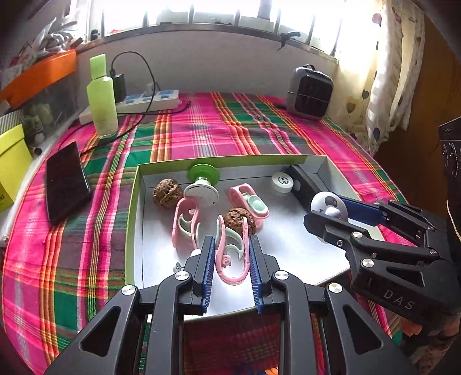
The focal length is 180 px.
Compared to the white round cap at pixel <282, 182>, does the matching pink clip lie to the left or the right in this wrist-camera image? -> left
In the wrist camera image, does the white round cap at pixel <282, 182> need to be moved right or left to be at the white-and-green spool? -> left
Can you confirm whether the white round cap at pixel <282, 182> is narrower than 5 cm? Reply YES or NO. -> YES
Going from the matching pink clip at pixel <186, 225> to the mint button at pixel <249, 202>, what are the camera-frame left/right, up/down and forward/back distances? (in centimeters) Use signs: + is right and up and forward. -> [+5.7, +2.0, +1.4]
